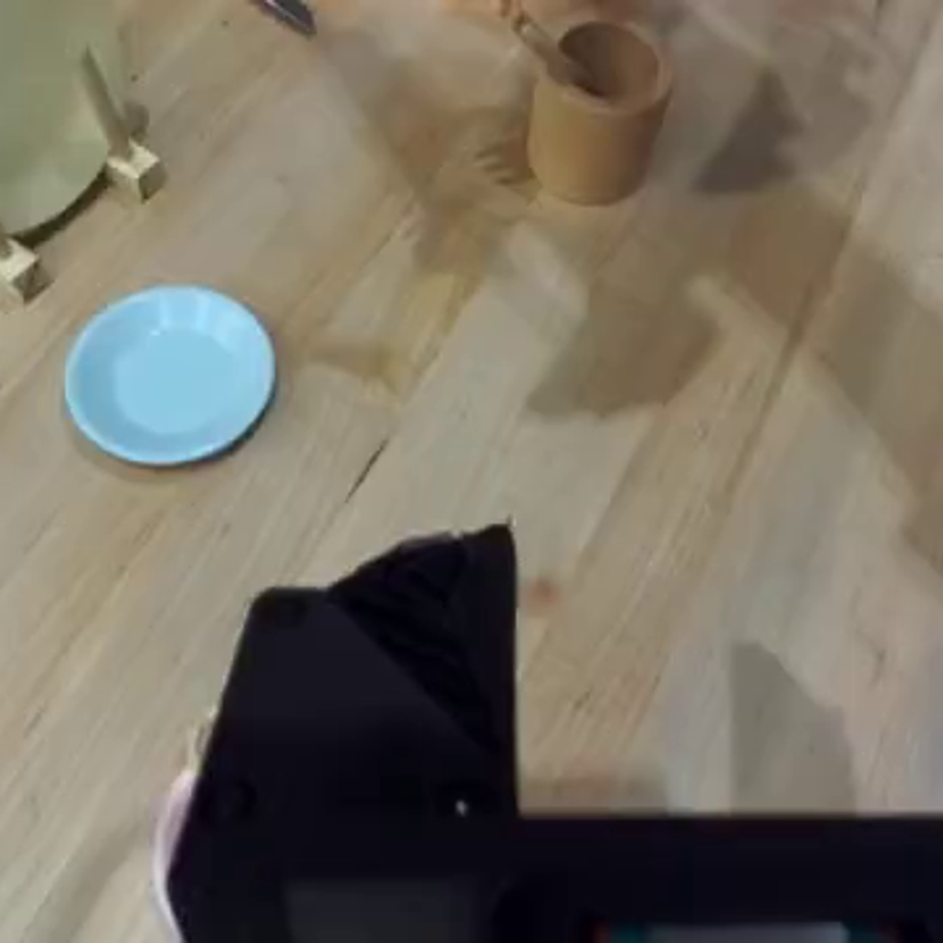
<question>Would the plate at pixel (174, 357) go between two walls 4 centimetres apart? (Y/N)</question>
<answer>N</answer>
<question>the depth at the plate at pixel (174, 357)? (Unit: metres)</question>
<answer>0.377</answer>
